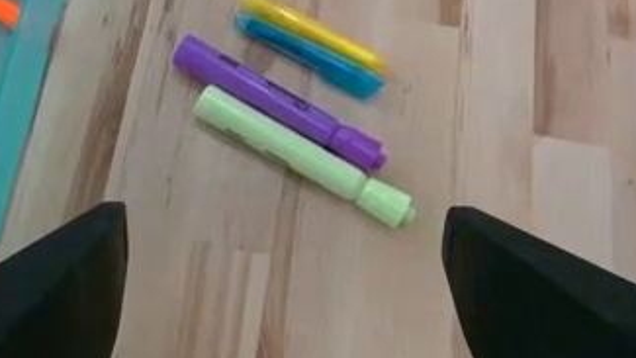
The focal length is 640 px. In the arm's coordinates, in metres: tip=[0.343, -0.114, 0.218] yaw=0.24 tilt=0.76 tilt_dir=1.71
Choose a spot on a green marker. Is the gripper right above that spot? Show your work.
Green marker: pixel (382, 200)
Going straight down, the gripper lands at: (220, 343)
Gap right in the image ≈ 0.078 m
Gap up in the image ≈ 0.065 m
Image right, in the arm's axes = (cos(yaw), sin(yaw)) = (cos(0.24), sin(0.24)) = (0.971, 0.238)
Image up, in the arm's axes = (-sin(yaw), cos(yaw)) = (-0.238, 0.971)
Move = gap right * image right + gap up * image up = 0.078 * (0.971, 0.238) + 0.065 * (-0.238, 0.971) = (0.060, 0.082) m
New position = tip + move = (0.343, -0.114) + (0.060, 0.082) = (0.403, -0.032) m
Distance to move = sqrt(0.060^2 + 0.082^2) = 0.102 m
Lined up (within 0.02 m)? 0.102 >= 0.02, so no
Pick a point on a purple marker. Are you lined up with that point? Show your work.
Purple marker: pixel (212, 67)
Going straight down, the gripper lands at: (220, 343)
Gap right in the image ≈ -0.008 m
Gap up in the image ≈ 0.134 m
Image right, in the arm's axes = (cos(yaw), sin(yaw)) = (cos(0.24), sin(0.24)) = (0.971, 0.238)
Image up, in the arm's axes = (-sin(yaw), cos(yaw)) = (-0.238, 0.971)
Move = gap right * image right + gap up * image up = -0.008 * (0.971, 0.238) + 0.134 * (-0.238, 0.971) = (-0.040, 0.128) m
New position = tip + move = (0.343, -0.114) + (-0.040, 0.128) = (0.303, 0.014) m
Distance to move = sqrt((-0.040)^2 + 0.128^2) = 0.134 m
Lined up (within 0.02 m)? 0.134 >= 0.02, so no
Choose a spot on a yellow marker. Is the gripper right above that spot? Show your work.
Yellow marker: pixel (261, 4)
Going straight down, the gripper lands at: (220, 343)
Gap right in the image ≈ 0.018 m
Gap up in the image ≈ 0.174 m
Image right, in the arm's axes = (cos(yaw), sin(yaw)) = (cos(0.24), sin(0.24)) = (0.971, 0.238)
Image up, in the arm's axes = (-sin(yaw), cos(yaw)) = (-0.238, 0.971)
Move = gap right * image right + gap up * image up = 0.018 * (0.971, 0.238) + 0.174 * (-0.238, 0.971) = (-0.024, 0.173) m
New position = tip + move = (0.343, -0.114) + (-0.024, 0.173) = (0.319, 0.059) m
Distance to move = sqrt((-0.024)^2 + 0.173^2) = 0.175 m
Lined up (within 0.02 m)? 0.175 >= 0.02, so no
